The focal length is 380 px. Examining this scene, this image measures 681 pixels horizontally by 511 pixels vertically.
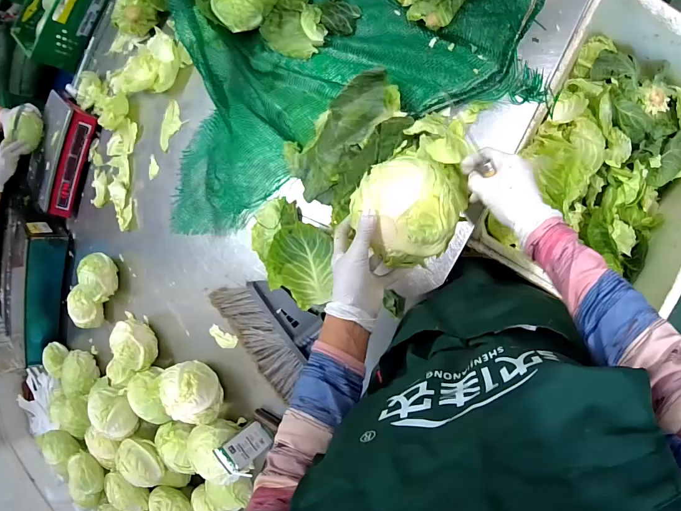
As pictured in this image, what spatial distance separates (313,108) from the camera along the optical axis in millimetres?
587

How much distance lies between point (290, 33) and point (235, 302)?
1.648 feet

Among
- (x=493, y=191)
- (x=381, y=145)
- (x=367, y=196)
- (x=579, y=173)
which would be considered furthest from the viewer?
(x=579, y=173)

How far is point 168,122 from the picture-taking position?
29.67 inches

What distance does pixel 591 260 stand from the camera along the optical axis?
0.322 m

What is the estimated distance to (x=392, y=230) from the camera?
444 mm

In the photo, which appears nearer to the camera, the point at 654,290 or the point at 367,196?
the point at 367,196

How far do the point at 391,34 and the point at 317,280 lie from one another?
1.401ft

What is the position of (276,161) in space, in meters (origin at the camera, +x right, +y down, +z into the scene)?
(-0.112, -0.155, 0.629)

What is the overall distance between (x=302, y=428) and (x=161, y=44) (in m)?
0.839

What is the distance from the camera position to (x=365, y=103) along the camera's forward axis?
531 millimetres

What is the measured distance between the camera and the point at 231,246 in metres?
0.700

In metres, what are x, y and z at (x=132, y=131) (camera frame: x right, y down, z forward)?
(-0.506, -0.270, 0.774)

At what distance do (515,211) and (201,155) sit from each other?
0.579m

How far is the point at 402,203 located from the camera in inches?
17.02

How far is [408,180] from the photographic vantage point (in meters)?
0.436

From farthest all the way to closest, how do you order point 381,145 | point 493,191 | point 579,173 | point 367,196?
point 579,173 > point 381,145 > point 367,196 > point 493,191

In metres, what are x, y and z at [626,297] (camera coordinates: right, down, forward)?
(0.265, 0.047, 0.287)

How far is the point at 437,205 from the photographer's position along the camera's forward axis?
0.432 meters

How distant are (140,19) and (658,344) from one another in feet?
3.749

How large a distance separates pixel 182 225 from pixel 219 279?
0.413 feet

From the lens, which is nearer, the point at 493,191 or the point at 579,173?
the point at 493,191

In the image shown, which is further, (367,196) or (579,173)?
(579,173)
